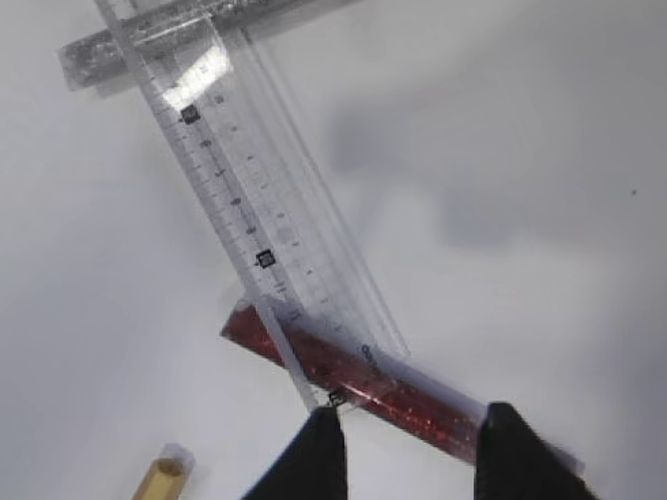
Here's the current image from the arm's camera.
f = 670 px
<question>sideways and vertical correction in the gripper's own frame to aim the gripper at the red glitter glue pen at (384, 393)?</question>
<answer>0.6cm left; 5.0cm down</answer>
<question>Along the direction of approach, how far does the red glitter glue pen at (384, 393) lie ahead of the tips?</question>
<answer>8.6cm</answer>
